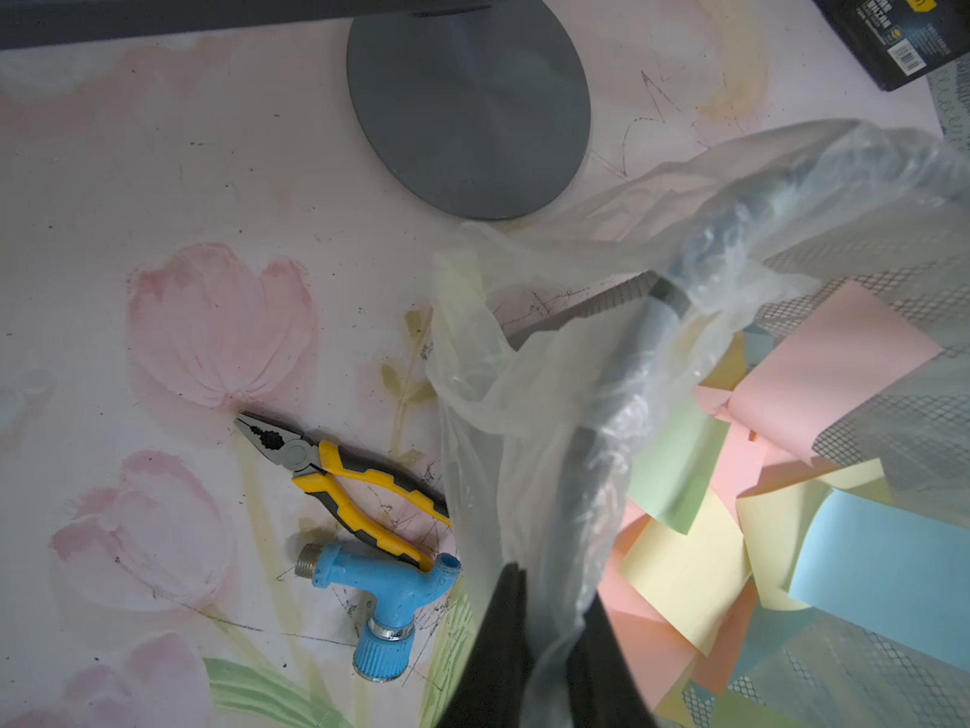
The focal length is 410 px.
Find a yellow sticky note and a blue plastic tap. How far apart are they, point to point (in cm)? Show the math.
Yellow sticky note: at (687, 572), depth ~ 20.3 cm
Blue plastic tap: at (404, 587), depth ~ 29.2 cm
Offset in the image plane ~ 18.0 cm
Depth offset = 29.2 - 20.3 = 8.9 cm
Straight-line distance = sqrt(offset in the image plane**2 + depth offset**2) = sqrt(18.0**2 + 8.9**2) = 20.1 cm
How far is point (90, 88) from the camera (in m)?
0.263
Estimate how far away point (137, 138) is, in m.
0.270
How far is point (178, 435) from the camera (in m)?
0.272
